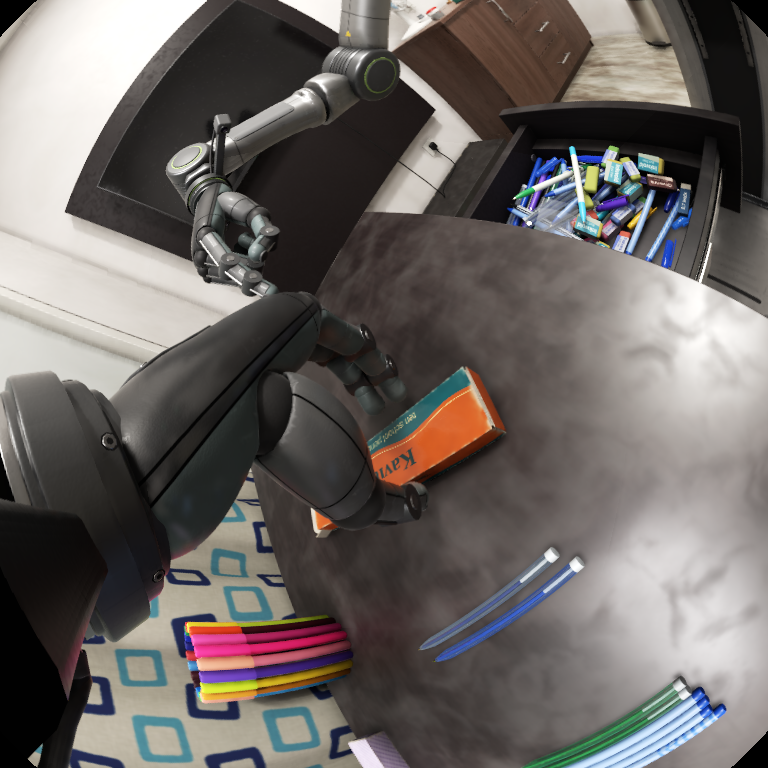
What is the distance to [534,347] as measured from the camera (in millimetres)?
176

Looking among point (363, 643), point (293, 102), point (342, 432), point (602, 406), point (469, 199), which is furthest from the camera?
point (469, 199)

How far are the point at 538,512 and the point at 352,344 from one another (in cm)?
14.1

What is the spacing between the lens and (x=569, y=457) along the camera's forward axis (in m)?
0.14

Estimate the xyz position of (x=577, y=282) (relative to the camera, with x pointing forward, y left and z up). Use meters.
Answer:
(0.161, -0.120, 0.063)

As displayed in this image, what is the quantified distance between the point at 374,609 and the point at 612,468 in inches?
7.92

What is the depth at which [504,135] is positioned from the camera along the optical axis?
3.978ft

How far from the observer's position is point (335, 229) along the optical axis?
4.150 ft

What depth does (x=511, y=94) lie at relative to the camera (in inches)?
35.19

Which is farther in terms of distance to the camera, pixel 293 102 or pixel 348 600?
pixel 293 102

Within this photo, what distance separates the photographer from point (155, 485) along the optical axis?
0.05 meters

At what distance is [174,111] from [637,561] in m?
1.50

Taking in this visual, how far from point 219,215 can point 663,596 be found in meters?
0.44

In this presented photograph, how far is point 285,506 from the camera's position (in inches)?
13.78

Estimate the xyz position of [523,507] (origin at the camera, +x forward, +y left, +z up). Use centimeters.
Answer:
(15.3, -7.8, -6.9)

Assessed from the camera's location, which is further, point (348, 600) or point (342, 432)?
point (348, 600)

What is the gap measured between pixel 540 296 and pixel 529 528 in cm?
14.2

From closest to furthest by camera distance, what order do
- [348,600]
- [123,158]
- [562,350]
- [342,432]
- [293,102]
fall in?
1. [342,432]
2. [562,350]
3. [348,600]
4. [293,102]
5. [123,158]

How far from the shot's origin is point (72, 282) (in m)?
0.65

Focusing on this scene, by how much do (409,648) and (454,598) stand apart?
0.06 metres

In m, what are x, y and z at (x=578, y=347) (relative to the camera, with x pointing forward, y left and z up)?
(0.154, -0.111, 0.021)

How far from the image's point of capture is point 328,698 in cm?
20.0

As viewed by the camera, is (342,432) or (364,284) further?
(364,284)
